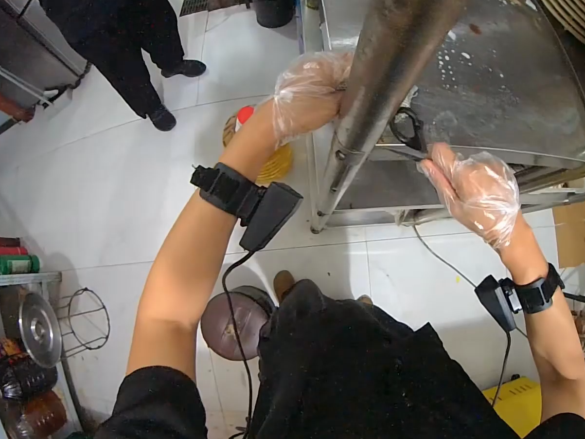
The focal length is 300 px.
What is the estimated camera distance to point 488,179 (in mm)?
241

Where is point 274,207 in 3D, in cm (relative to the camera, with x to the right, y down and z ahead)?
(-1.7, -1.1, 27.9)

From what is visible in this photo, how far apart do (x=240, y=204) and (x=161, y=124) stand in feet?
4.475

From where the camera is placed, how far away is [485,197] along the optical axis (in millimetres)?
243

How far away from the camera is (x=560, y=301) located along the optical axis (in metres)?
0.209

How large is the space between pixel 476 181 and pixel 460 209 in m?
0.037

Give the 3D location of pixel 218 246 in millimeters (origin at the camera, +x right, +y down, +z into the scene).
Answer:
(-70, 25, 276)

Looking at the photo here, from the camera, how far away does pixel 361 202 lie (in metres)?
0.726

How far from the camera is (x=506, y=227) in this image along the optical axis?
244mm

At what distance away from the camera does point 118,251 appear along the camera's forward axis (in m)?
1.366

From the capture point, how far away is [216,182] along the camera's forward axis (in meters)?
0.261

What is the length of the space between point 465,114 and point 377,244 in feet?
3.494

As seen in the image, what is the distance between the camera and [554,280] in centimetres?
22.0

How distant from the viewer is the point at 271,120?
26.1cm

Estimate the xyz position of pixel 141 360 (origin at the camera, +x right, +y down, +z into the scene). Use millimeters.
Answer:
(-130, 112, 207)

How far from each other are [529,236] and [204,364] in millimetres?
1377
